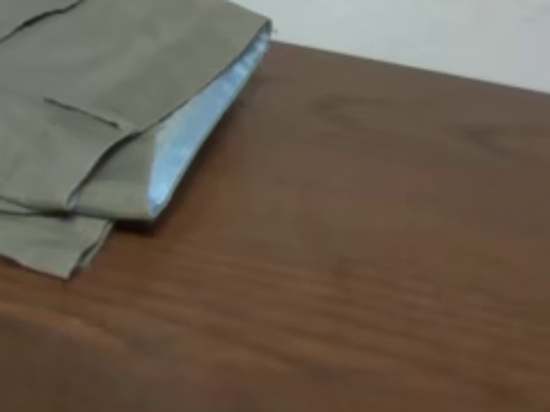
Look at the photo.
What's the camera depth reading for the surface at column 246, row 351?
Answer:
Approx. 32.8cm
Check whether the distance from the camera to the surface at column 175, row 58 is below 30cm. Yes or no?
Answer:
No
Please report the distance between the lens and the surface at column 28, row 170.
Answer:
Approx. 34.8cm
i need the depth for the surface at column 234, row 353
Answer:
Approx. 32.6cm
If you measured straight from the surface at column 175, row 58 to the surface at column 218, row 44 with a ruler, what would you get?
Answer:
Approx. 3.3cm
